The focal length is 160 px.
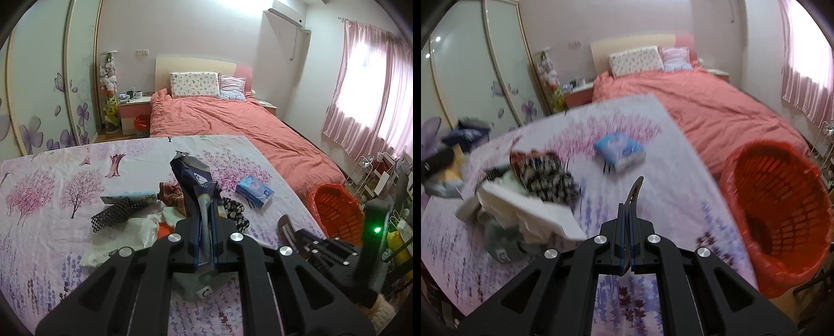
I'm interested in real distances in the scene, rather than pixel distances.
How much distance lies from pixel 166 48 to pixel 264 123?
1608mm

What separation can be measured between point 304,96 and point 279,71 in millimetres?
662

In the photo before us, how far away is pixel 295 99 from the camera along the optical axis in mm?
2569

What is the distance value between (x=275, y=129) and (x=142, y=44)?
1.966 m

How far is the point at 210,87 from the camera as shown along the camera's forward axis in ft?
6.300

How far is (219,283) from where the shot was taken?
0.178m

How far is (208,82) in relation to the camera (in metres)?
1.902

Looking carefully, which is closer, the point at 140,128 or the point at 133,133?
the point at 140,128

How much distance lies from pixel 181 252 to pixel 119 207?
205mm

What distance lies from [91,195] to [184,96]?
1820 millimetres

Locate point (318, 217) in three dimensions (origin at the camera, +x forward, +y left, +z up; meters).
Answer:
(0.294, -0.268, -0.118)

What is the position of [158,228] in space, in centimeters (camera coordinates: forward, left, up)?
(19.9, 6.4, -8.1)

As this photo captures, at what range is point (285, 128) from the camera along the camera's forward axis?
1512 mm

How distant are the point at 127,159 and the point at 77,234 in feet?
0.760

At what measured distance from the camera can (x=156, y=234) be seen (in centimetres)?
18.7

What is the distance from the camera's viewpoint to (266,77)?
228.7 centimetres

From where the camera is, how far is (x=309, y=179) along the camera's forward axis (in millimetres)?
819

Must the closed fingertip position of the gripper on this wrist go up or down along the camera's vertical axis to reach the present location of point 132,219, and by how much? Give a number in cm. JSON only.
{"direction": "down", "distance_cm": 4.6}

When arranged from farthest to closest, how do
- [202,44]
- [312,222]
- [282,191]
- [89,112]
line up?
[202,44], [89,112], [282,191], [312,222]

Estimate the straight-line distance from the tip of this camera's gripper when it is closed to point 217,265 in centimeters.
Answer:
6.7

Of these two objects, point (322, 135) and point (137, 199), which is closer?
point (137, 199)

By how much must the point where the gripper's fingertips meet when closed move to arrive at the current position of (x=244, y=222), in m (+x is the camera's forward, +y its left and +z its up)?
(0.113, -0.063, -0.052)

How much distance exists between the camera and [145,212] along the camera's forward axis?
0.859 ft

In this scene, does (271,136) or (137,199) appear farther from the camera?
(271,136)

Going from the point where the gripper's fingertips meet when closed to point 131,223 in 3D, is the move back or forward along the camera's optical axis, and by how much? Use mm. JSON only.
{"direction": "forward", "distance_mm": 83}

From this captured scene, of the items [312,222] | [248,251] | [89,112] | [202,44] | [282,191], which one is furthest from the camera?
[202,44]

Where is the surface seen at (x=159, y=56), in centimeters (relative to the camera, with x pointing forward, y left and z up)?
(167.1, 62.6, 150.0)
